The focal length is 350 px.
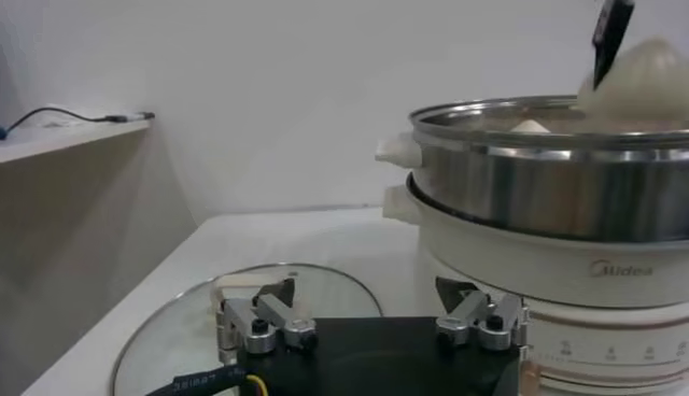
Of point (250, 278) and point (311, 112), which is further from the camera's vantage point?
point (311, 112)

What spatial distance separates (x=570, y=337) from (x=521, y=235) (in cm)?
9.2

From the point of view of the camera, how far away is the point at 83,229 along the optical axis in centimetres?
77.2

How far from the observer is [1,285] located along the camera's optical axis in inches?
32.51

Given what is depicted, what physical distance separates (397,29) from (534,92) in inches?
10.91

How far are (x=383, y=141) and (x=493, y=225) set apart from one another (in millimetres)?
144

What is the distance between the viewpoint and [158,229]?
76.8 cm

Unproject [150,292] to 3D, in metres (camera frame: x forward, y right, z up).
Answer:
(0.492, -0.277, -0.127)

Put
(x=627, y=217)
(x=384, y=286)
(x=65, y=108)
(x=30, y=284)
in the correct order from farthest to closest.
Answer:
(x=30, y=284), (x=65, y=108), (x=384, y=286), (x=627, y=217)

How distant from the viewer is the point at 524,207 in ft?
0.829

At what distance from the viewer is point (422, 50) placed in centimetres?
63.2

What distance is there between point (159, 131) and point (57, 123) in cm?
17.2

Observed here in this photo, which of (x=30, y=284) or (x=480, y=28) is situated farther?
(x=30, y=284)

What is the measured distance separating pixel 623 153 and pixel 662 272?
0.096 meters

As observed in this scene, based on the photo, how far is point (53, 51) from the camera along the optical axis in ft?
2.143

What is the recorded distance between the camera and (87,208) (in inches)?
29.72

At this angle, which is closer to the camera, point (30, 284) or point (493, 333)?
point (493, 333)

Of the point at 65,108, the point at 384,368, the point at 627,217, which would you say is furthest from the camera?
the point at 65,108

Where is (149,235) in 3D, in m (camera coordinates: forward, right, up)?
(0.774, -0.438, -0.074)

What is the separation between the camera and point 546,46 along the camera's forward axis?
0.620 m

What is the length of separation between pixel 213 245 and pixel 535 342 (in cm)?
51.0

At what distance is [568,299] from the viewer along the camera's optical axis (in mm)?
264

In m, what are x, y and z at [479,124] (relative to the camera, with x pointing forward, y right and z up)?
(0.448, 0.167, 0.098)
